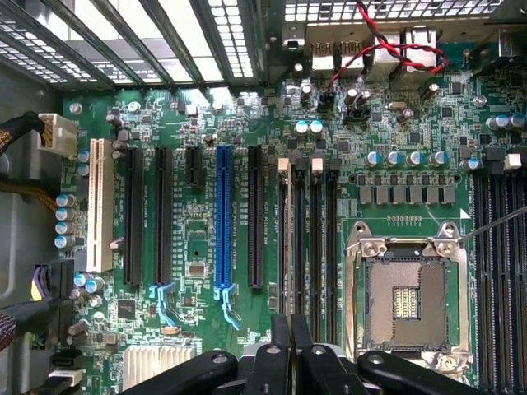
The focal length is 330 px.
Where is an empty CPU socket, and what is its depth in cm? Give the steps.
Position in the image: (404, 304)
Endpoints: (405, 350), (407, 258)
Size in pixels = sqrt((407 - 405)**2 + (350 - 258)**2) = 92 px
Physical size ~ 5.8 cm
Depth = focal length * physical size / size in pixels = 330 * 5.8 / 92 = 20.8 cm
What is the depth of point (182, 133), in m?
0.221
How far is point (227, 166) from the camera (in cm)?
20.9
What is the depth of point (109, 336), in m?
0.216
